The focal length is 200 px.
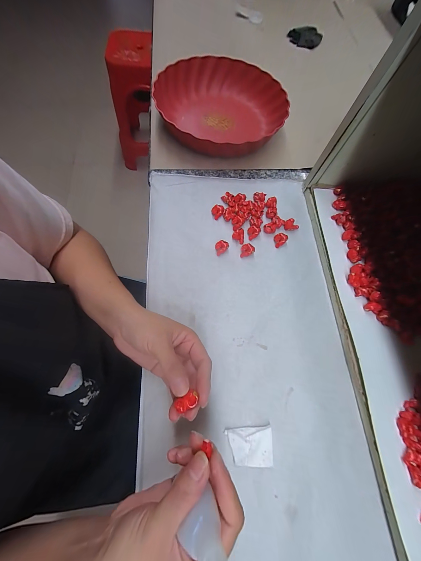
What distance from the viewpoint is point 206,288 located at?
0.287m

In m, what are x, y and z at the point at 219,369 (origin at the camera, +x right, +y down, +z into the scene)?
(0.011, 0.113, 0.252)

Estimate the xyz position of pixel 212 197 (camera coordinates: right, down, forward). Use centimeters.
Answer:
(0.4, -14.2, 34.0)

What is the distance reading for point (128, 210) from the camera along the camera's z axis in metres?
1.525

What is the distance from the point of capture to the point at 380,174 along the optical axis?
0.320 m

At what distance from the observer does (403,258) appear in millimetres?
293

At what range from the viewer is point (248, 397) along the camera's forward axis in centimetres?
24.5

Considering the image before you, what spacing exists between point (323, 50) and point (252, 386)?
90.7cm

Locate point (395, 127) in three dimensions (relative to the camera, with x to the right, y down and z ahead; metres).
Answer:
(0.250, -0.207, 0.270)

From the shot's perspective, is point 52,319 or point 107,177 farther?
point 107,177

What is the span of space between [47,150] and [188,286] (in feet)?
5.762

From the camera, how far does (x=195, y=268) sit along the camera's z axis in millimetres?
298

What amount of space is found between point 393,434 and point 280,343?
0.151 meters

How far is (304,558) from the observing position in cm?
19.2

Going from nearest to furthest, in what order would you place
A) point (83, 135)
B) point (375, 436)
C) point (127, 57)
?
point (375, 436) → point (127, 57) → point (83, 135)

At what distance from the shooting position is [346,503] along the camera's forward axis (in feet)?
0.692

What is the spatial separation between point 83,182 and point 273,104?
1.482 metres

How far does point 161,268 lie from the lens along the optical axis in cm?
29.1

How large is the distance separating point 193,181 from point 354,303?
318 millimetres

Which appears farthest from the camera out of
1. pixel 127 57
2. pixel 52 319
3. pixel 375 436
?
pixel 127 57

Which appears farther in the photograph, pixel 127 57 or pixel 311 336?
pixel 127 57

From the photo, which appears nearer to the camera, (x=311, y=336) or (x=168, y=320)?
(x=168, y=320)

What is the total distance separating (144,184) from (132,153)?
0.185 m
